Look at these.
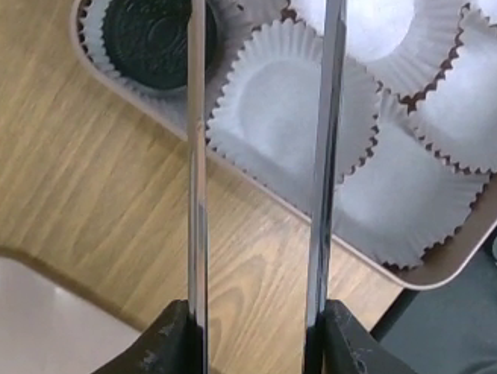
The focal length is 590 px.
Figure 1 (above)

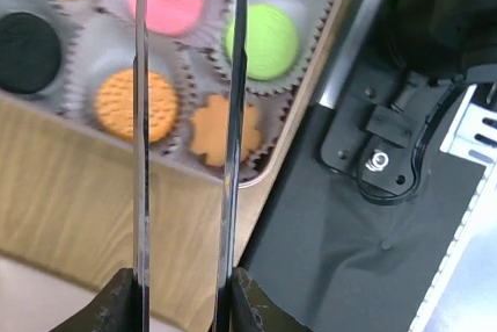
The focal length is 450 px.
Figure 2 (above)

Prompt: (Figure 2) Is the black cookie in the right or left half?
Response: left

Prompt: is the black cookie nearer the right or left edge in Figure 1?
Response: left

